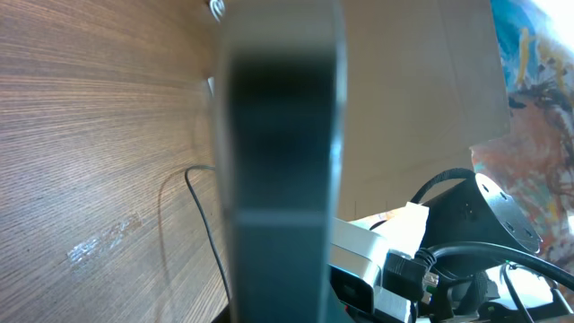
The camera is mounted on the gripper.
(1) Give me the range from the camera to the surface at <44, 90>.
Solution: 9.4 inches
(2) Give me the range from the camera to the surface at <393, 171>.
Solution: 39.4 inches
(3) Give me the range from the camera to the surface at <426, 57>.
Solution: 35.3 inches
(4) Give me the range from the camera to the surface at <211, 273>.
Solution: 16.3 inches
